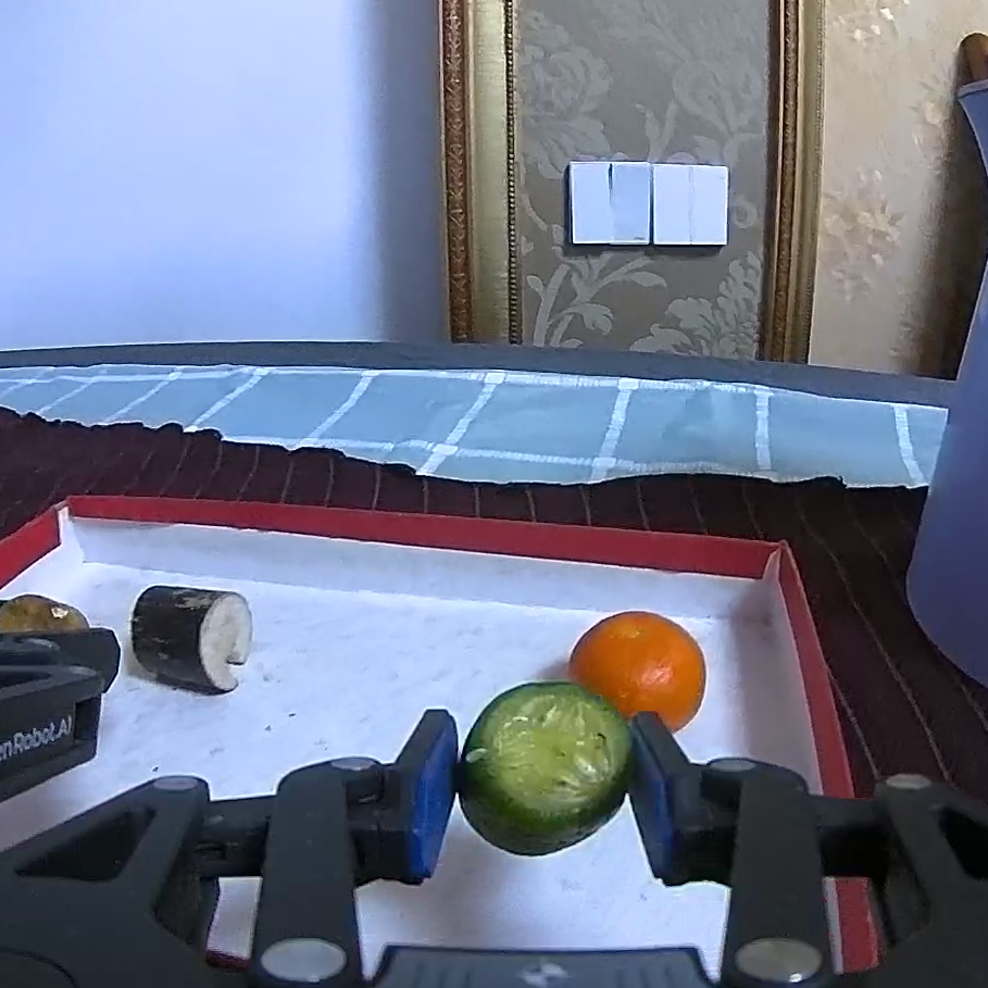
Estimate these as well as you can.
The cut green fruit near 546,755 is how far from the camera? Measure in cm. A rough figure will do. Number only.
13

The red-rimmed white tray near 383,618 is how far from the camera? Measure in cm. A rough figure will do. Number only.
30

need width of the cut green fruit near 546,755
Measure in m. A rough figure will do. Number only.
0.03

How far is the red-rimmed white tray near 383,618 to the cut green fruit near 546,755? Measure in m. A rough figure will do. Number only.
0.19

